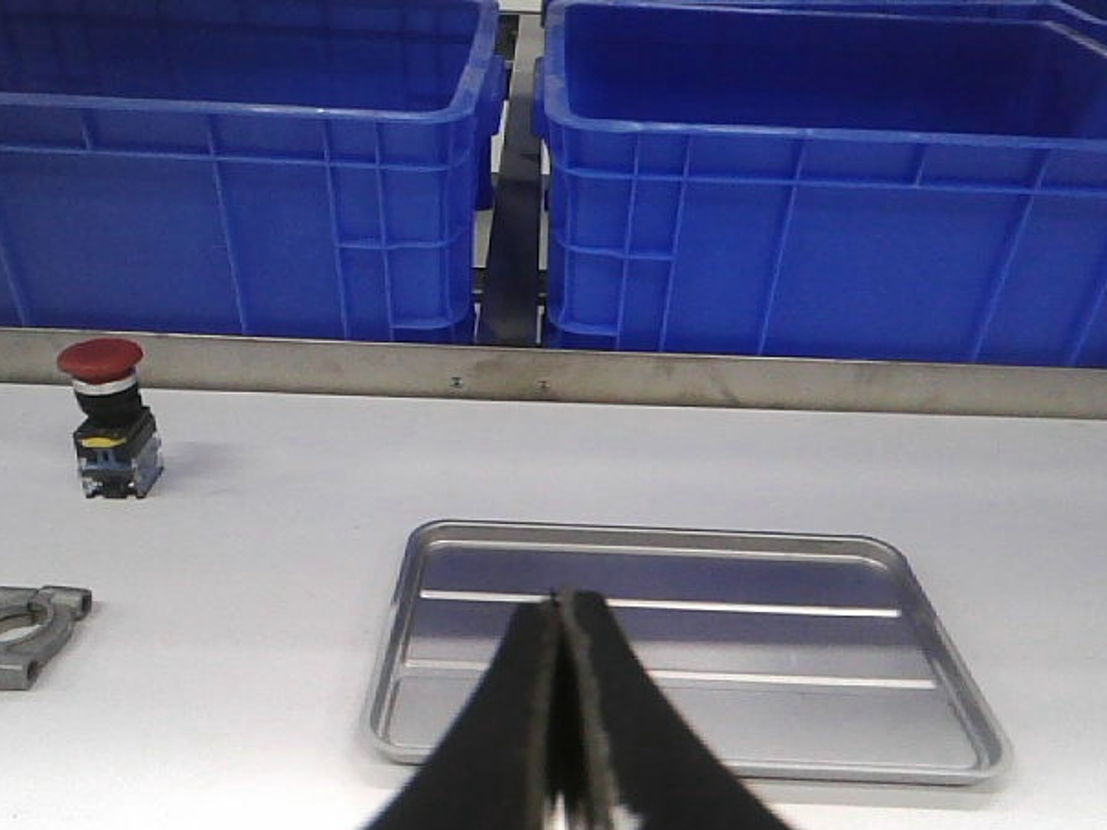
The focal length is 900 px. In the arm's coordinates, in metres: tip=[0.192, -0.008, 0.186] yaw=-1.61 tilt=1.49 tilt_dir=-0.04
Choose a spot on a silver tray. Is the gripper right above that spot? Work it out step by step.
Silver tray: at (789, 717)
Where the gripper would land: below the picture
Error right in the picture ≈ 0.091 m
Error up in the picture ≈ 0.177 m
Picture right, in the arm's axes = (cos(yaw), sin(yaw)) = (cos(-1.61), sin(-1.61)) = (-0.039, -0.999)
Picture up, in the arm's axes = (-sin(yaw), cos(yaw)) = (0.999, -0.039)
Move = error right · picture right + error up · picture up = 0.091 · (-0.039, -0.999) + 0.177 · (0.999, -0.039) = (0.173, -0.098) m
Target = tip + move = (0.192, -0.008) + (0.173, -0.098) = (0.365, -0.106) m
Distance to move = √(0.173² + (-0.098)²) = 0.199 m
Lined up (within 0.02 m)? 0.199 ≥ 0.02, so no
